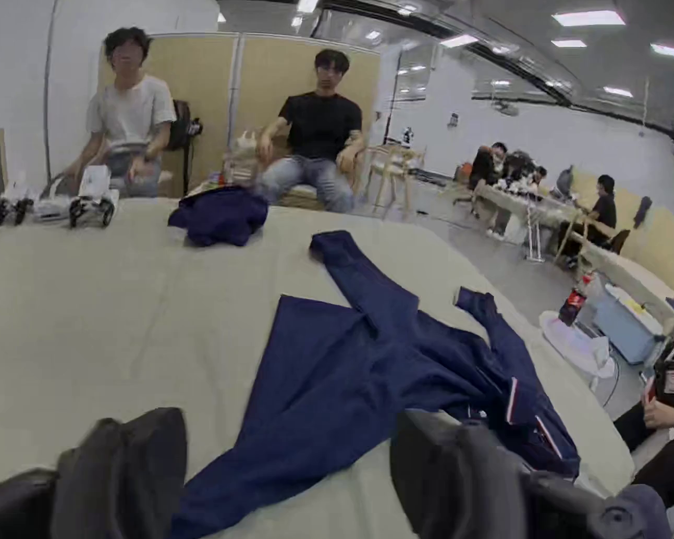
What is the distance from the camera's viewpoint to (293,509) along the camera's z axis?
23.4 cm

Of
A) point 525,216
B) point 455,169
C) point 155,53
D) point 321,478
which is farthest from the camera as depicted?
point 455,169

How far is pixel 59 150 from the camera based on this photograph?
1.144 m

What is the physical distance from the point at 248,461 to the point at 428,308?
500mm

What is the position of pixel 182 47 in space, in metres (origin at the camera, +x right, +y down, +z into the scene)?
(-0.959, -1.529, 1.439)

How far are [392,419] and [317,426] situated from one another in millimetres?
99

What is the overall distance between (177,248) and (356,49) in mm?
1869

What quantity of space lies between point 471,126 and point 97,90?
8406 mm

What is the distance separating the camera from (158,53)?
1.398 meters

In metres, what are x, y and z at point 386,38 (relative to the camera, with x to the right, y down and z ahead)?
(1.447, -5.629, 5.836)

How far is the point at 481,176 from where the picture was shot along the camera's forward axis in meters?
4.341

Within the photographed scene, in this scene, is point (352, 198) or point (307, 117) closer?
point (352, 198)

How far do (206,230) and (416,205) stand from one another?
3.667 m

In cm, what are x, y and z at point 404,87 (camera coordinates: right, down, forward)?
(184.7, -455.8, 655.6)

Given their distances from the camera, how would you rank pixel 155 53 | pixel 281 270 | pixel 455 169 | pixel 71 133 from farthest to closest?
pixel 455 169 → pixel 155 53 → pixel 71 133 → pixel 281 270

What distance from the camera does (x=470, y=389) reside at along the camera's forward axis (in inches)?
15.85

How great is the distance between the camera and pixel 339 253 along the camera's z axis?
0.731 m

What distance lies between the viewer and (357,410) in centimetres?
35.4

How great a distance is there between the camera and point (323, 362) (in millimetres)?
419

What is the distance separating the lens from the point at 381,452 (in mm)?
317

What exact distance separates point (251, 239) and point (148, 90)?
3.618 ft

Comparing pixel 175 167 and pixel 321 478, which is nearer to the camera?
pixel 321 478

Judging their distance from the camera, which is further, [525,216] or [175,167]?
[525,216]
